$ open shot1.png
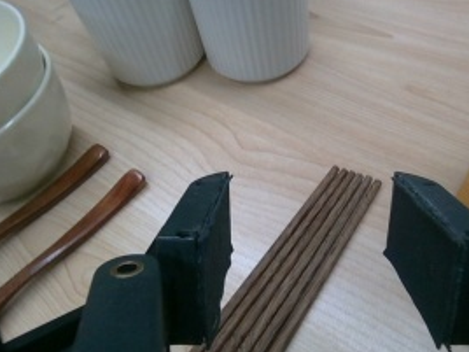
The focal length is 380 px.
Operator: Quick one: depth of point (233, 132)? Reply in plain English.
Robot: Point (233, 132) is at a depth of 27.3 centimeters.
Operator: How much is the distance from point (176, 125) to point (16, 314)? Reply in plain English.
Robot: The Euclidean distance from point (176, 125) to point (16, 314) measures 15.2 centimeters.
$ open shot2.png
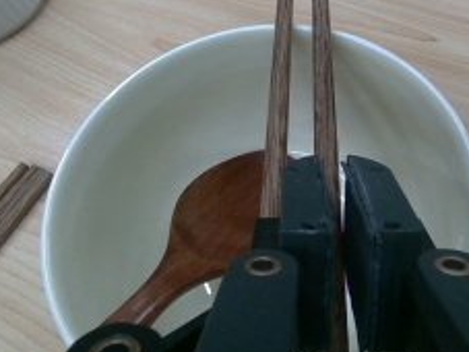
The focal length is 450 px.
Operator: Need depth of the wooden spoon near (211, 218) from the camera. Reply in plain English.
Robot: From the viewpoint of this photo, the wooden spoon near (211, 218) is 15.4 centimeters away.
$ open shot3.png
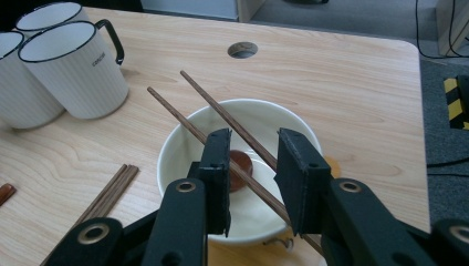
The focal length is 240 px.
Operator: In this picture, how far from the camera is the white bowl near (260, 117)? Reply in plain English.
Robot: Seen from the camera, the white bowl near (260, 117) lies at a depth of 21.7 centimeters.
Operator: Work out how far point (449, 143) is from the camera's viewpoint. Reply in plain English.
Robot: Point (449, 143) has a depth from the camera of 91.2 centimeters.
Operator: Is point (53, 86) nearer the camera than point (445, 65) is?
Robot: Yes
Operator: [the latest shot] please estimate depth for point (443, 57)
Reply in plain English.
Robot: The range from the camera to point (443, 57) is 122.3 centimeters.
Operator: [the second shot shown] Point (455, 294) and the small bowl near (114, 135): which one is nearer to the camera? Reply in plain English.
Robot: When point (455, 294) and the small bowl near (114, 135) are compared by distance to the camera, the closer is point (455, 294).
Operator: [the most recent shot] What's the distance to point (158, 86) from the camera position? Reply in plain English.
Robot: The z-distance from the camera to point (158, 86) is 35.2 centimeters.
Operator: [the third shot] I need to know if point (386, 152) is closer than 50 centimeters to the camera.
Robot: Yes
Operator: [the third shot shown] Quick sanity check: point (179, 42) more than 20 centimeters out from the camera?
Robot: Yes
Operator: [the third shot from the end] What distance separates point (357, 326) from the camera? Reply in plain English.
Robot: Point (357, 326) lies at roughly 17.8 centimeters from the camera.
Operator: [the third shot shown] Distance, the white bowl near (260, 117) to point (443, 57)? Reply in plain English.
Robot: The straight-line distance between the white bowl near (260, 117) and point (443, 57) is 150.5 centimeters.
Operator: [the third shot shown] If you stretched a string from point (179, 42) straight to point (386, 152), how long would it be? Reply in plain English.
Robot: The straight-line distance between point (179, 42) and point (386, 152) is 36.1 centimeters.
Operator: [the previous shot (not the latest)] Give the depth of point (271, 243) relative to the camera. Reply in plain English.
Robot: Point (271, 243) has a depth from the camera of 8.5 centimeters.
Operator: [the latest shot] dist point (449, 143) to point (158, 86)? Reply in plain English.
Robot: The 3D distance between point (449, 143) and point (158, 86) comes to 109.7 centimeters.
